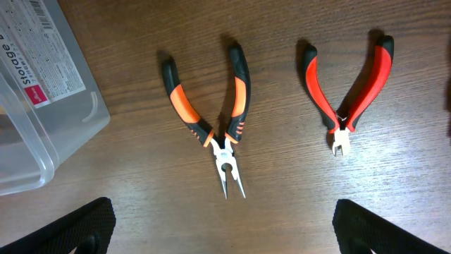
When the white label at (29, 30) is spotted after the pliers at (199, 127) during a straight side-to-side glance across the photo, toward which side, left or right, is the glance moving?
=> Left.
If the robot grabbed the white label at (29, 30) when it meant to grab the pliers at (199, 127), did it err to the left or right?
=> Left.
